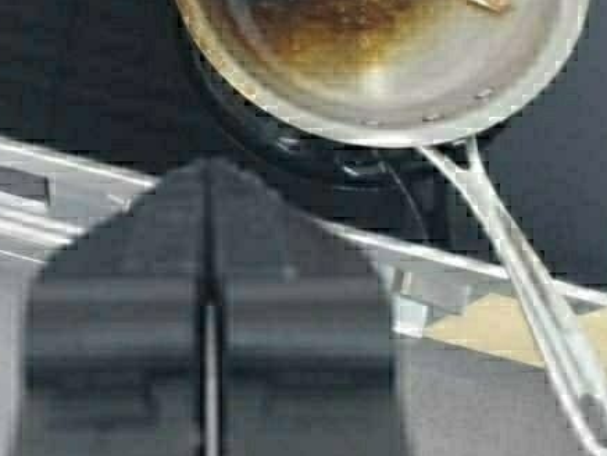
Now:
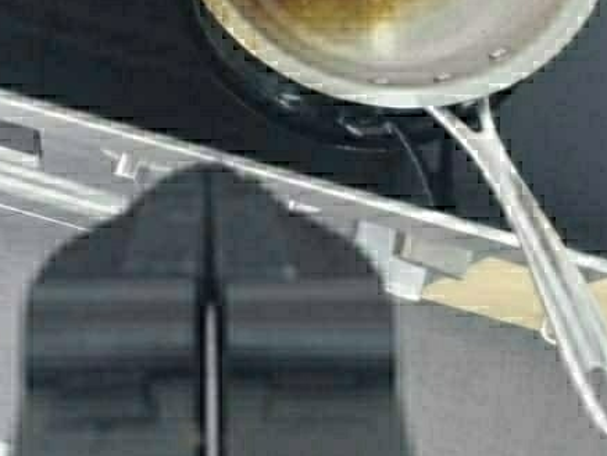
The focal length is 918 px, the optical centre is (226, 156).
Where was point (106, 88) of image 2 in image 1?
[109, 134]
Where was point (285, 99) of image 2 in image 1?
[284, 143]
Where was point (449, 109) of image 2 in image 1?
[438, 147]
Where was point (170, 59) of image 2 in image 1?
[170, 105]
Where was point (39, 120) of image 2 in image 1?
[39, 164]
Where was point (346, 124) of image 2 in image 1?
[343, 166]
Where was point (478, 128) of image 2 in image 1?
[465, 163]
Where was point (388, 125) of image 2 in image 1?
[381, 165]
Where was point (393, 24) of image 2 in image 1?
[383, 68]
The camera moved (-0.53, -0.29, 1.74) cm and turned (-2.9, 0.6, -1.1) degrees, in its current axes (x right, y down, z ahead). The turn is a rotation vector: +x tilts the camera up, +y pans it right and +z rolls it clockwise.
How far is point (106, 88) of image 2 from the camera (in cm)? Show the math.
Same point in image 1: (109, 134)
Lens distortion: small
Corrected for the turn = (109, 134) rotated by (2.9, -0.6, 1.1) degrees = (100, 85)
Shift in x = 100 - 106 = -6 px, too small to triangulate
Depth by eye ≈ 43.3 cm
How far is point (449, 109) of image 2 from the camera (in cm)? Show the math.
Same point in image 1: (438, 147)
Lens distortion: small
Corrected for the turn = (438, 147) rotated by (2.9, -0.6, 1.1) degrees = (429, 105)
Shift in x = 429 - 449 = -20 px
Pixels from centre = 429 - 226 = 203 px
Depth = (focal length × move right - pixels from centre × move ahead) / shift = (918 × (-0.53) - 203 × 1.74) / (-20) = (-486.54 - 353.22) / (-20) = -839.76 / (-20) = 42.0 cm
